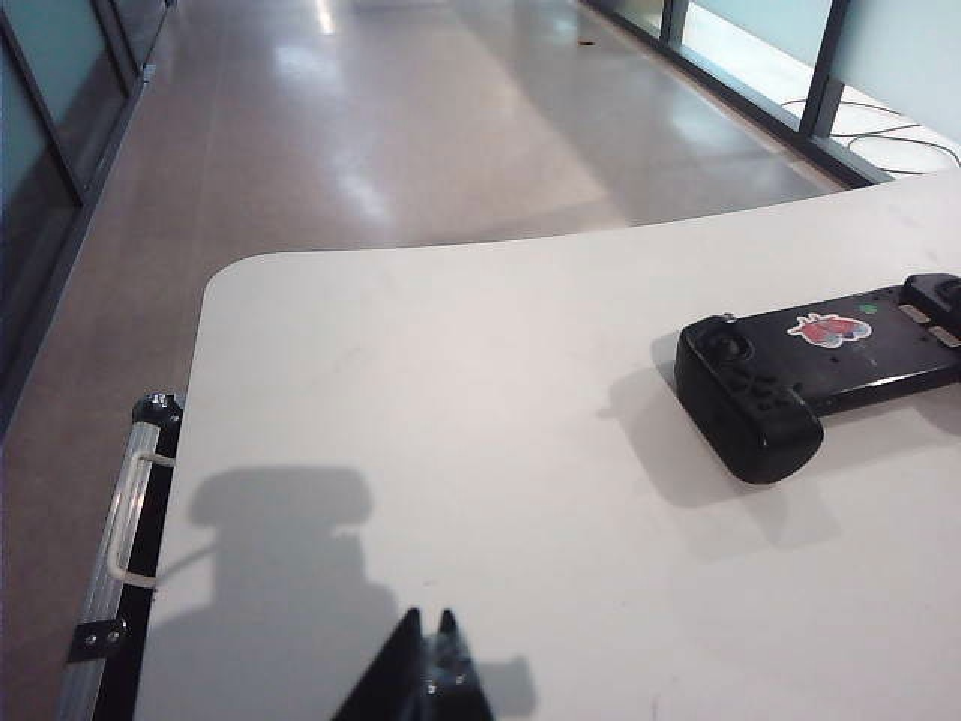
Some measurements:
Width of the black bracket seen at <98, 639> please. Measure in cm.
4.0 centimetres
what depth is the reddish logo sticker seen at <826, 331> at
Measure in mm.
431 millimetres
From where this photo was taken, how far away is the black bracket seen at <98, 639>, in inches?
20.5 inches
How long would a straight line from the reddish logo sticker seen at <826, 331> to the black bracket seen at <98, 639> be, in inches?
22.3 inches
